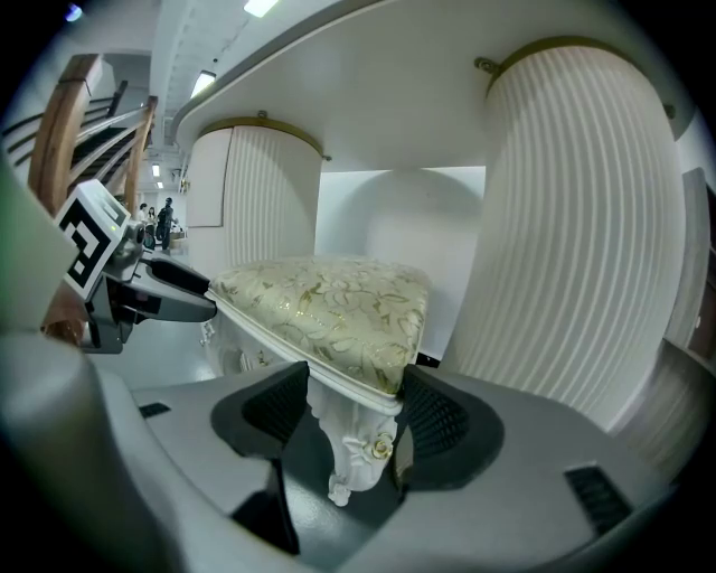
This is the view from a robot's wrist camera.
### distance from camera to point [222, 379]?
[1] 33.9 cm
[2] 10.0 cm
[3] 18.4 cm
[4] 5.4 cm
[4]

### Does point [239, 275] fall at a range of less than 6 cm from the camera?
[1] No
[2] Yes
[1]

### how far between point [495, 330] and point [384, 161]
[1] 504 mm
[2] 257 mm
[1]

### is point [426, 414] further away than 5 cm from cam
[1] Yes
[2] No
[1]

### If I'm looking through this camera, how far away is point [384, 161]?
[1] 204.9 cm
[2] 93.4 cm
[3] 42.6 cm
[3]

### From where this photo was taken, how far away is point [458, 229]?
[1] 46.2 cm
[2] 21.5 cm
[1]

